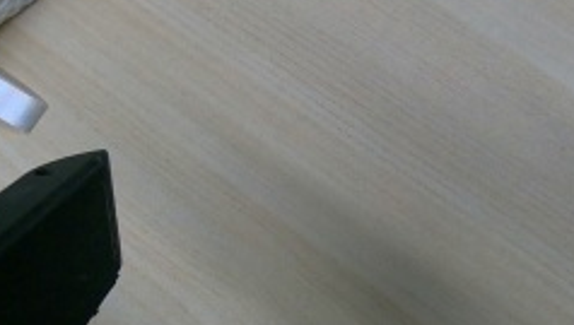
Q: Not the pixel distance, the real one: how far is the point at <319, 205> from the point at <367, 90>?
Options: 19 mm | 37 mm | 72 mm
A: 37 mm
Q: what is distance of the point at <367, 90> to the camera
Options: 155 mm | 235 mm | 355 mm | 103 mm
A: 155 mm
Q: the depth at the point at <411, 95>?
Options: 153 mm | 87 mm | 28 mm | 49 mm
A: 153 mm
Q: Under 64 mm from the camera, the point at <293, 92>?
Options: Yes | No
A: No
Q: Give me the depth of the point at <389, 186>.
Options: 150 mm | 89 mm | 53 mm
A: 150 mm
